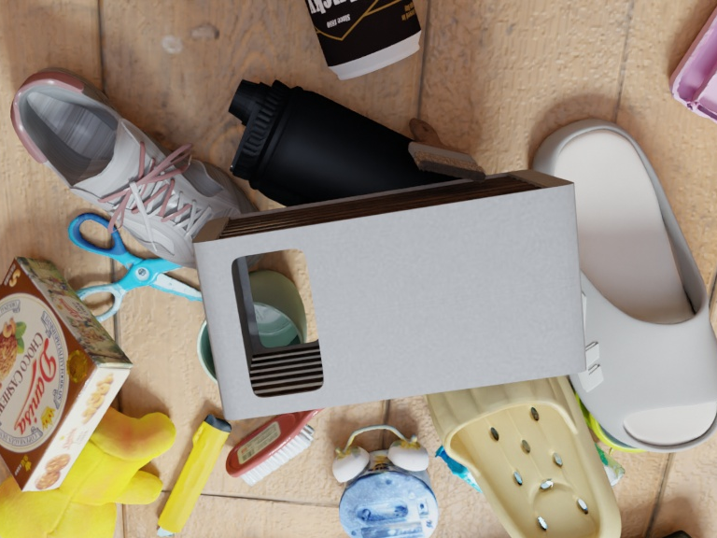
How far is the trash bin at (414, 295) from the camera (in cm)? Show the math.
Edge pixels: (205, 318), (578, 265)
Real span parallel to the image plane: about 25.1 cm
Span in pixels = sqrt((578 - 205)^2 + (318 - 265)^2) = 377 px
Focal length: about 860 px
Depth = focal length * real span / span in pixels = 860 * 25.1 / 377 = 57.3 cm
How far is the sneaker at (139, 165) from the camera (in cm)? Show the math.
Edge pixels: (30, 75), (247, 213)
Real span parallel to the image plane: about 20.1 cm
Span in pixels = sqrt((247 - 30)^2 + (213 - 75)^2) = 257 px
Depth = focal length * real span / span in pixels = 860 * 20.1 / 257 = 67.3 cm
